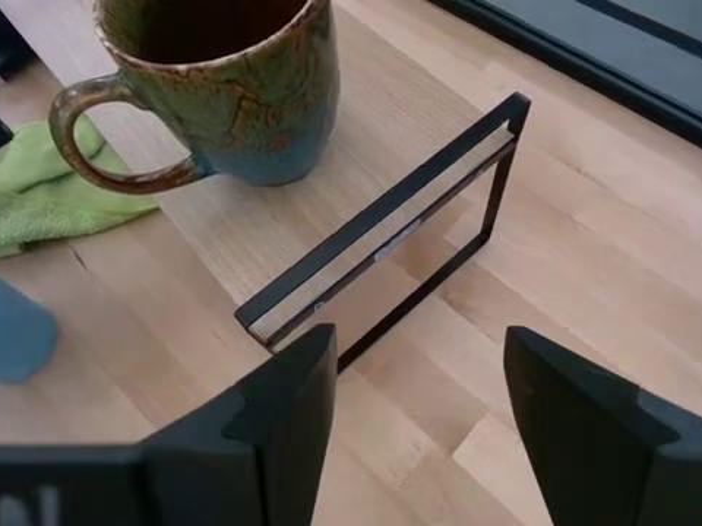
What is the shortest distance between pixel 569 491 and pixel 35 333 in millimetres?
441

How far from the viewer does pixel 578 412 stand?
7.2 centimetres

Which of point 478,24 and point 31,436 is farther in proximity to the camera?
point 478,24

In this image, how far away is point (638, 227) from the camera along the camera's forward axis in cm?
41.6

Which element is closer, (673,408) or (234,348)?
(673,408)

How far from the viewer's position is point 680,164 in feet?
1.437

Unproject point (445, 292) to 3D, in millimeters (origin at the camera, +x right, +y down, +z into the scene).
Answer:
(83, 26, 411)

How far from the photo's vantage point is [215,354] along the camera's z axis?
1.354 ft

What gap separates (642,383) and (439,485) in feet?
0.590

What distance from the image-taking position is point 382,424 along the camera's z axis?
1.218 feet

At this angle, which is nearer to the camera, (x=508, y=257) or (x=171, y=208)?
(x=171, y=208)

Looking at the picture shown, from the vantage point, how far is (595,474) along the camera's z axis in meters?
0.067

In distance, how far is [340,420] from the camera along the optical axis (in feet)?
1.237

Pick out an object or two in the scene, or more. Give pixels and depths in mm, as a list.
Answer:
- larger mug (217, 88): 197 mm

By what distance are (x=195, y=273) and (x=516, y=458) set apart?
316mm

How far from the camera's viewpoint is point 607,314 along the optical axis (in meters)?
0.386

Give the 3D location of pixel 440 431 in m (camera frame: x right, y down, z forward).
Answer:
(0.070, 0.131, 0.364)

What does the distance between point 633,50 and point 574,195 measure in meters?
0.230
